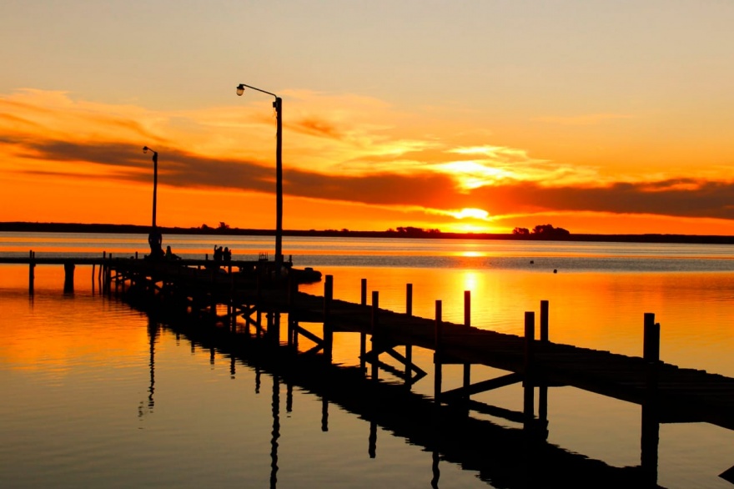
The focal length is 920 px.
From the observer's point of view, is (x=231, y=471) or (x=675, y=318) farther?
(x=675, y=318)

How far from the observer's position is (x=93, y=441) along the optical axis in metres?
18.3

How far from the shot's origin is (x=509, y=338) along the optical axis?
77.8ft

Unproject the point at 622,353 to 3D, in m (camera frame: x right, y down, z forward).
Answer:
(9.29, 3.96, 33.47)

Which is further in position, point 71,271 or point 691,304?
point 71,271

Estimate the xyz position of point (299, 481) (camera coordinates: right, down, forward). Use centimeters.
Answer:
(-117, 410, 1590)

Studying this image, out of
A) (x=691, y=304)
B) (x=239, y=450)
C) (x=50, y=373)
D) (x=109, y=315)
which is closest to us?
(x=239, y=450)

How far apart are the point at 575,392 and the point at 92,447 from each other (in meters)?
13.0

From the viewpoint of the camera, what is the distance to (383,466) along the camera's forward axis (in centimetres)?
1711

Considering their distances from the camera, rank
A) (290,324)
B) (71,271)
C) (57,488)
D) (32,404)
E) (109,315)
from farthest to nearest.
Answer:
(71,271) → (109,315) → (290,324) → (32,404) → (57,488)

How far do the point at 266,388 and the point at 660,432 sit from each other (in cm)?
1035

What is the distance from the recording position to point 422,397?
24.1m

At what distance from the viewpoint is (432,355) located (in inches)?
1235

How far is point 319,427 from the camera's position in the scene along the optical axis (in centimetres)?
2017

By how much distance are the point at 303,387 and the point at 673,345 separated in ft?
57.8

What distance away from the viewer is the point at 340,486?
617 inches

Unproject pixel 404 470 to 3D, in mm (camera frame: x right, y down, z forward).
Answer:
(682, 4145, 16922)

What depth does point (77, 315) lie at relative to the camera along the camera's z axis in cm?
4444

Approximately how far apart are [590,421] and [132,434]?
407 inches

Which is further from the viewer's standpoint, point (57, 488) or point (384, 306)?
point (384, 306)

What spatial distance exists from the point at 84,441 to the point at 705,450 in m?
12.6

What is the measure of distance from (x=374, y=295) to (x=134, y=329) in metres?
16.9

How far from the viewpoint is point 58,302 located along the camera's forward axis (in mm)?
53156
